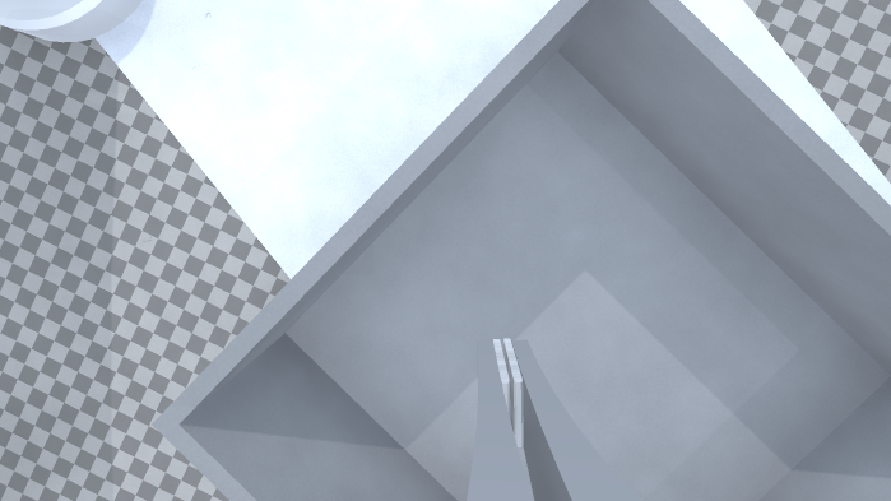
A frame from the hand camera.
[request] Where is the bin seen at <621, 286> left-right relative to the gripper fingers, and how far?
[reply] Right 6.1cm
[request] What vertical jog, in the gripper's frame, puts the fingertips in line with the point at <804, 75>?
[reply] Up 9.3cm
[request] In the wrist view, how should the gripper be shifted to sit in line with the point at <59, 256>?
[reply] Left 20.0cm / up 1.0cm
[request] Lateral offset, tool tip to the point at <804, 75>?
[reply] Right 14.1cm
